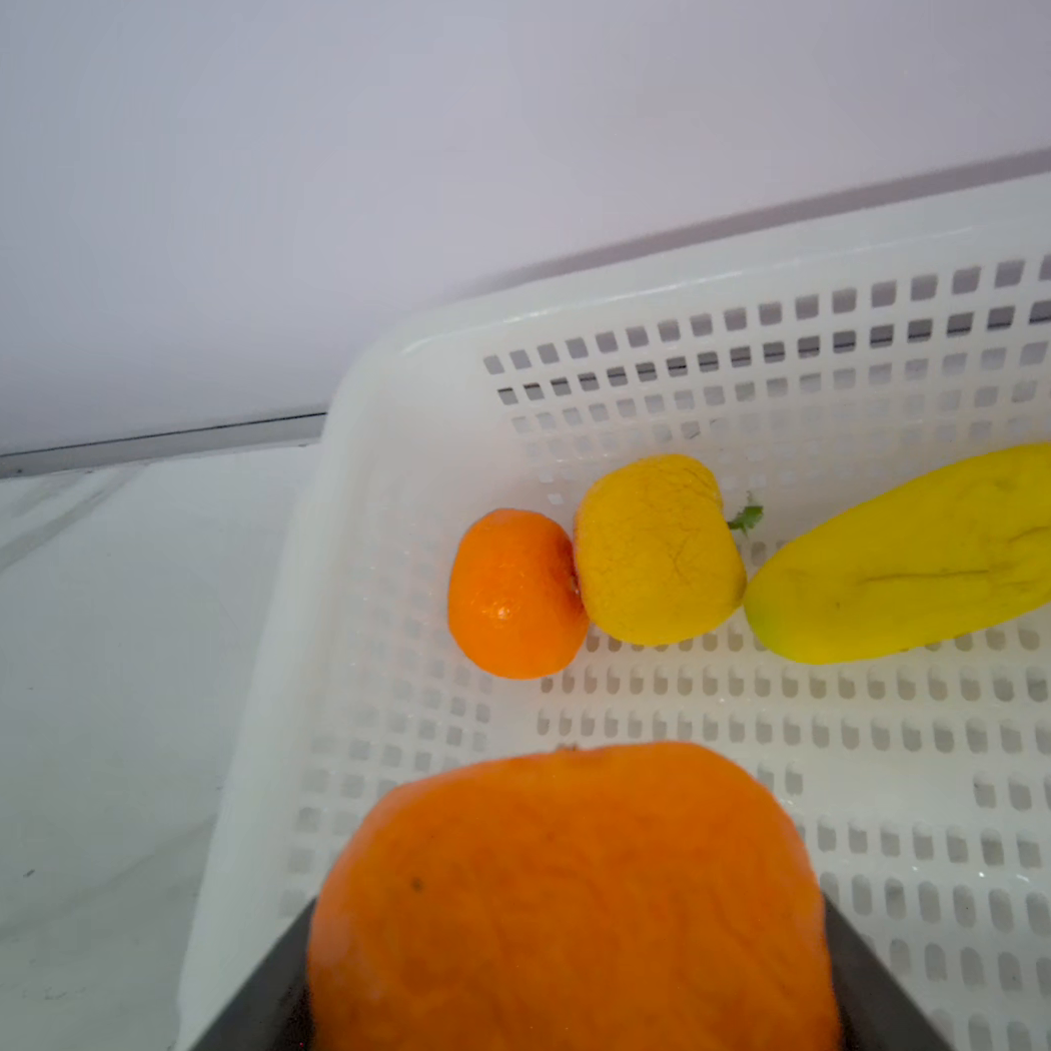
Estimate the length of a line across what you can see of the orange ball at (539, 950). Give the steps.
True span ~ 5.4 cm
Edges: (308, 950), (828, 950)
Span in the image = 828 - 308 = 520 px
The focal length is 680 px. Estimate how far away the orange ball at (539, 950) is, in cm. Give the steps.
Depth = focal length * true span / span in the image = 680 * 5.4 / 520 = 7.1 cm
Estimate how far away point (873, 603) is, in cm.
20.5
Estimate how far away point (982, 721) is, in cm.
22.1
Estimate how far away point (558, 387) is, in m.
0.246
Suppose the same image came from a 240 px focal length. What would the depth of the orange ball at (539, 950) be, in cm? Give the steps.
Depth = focal length * true span / span in the image = 240 * 5.4 / 520 = 2.5 cm
